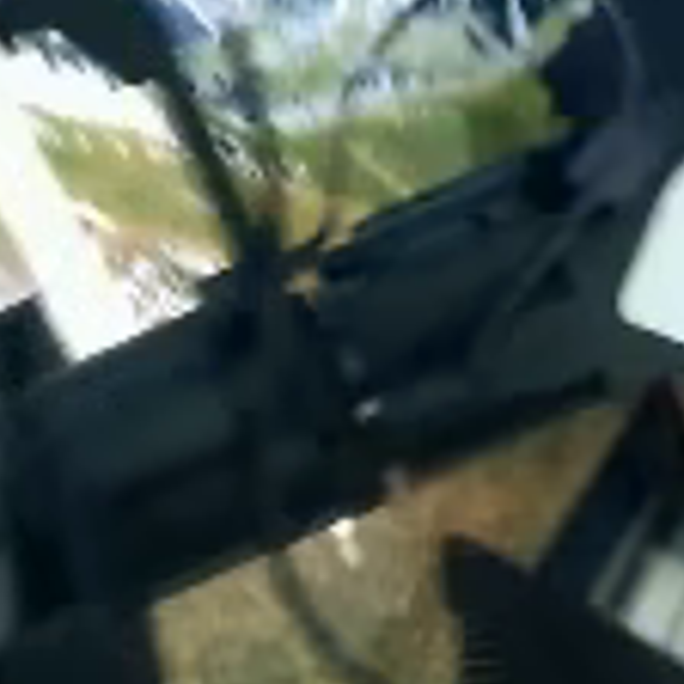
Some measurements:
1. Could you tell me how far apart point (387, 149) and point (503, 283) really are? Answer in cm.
About 34 centimetres apart.
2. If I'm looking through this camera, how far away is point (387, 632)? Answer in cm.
Maybe 58 centimetres.
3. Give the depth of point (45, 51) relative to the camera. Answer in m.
Looks like 0.49 metres.
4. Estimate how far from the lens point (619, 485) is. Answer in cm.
It's roughly 73 centimetres from the lens.
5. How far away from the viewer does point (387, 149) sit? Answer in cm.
Close to 63 centimetres.
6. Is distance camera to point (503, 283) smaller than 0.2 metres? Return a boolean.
False
